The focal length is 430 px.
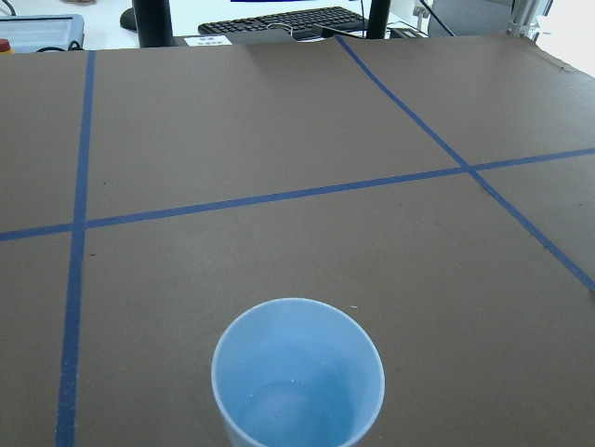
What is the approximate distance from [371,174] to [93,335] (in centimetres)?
30.1

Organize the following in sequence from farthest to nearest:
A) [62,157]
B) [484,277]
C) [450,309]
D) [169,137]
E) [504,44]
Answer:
[504,44] → [169,137] → [62,157] → [484,277] → [450,309]

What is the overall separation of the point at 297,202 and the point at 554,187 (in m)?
0.29

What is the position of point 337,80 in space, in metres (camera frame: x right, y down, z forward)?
(0.057, -0.206, 0.626)

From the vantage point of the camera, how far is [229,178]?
428 mm

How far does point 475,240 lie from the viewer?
1.287 feet

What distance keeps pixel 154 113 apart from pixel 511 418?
46.5 centimetres

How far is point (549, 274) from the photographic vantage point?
36.9 centimetres

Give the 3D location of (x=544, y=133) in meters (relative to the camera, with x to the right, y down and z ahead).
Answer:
(0.323, -0.116, 0.560)

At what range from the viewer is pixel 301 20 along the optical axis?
1.05 meters

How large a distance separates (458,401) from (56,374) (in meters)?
0.25

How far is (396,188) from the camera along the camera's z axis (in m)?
0.44

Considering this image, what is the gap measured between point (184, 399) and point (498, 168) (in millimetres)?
411

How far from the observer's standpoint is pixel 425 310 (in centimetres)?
32.7

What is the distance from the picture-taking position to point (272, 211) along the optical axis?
0.40 m

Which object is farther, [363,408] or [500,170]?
[500,170]

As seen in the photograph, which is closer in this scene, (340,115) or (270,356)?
(270,356)

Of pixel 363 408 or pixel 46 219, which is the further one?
pixel 46 219

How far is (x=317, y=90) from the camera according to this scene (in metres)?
0.59

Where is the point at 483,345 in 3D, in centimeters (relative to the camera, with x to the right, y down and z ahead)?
(13.4, 8.9, 30.8)

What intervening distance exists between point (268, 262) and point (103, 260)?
129mm

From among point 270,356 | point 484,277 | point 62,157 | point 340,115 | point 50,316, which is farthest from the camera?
point 340,115

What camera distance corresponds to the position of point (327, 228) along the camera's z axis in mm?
386
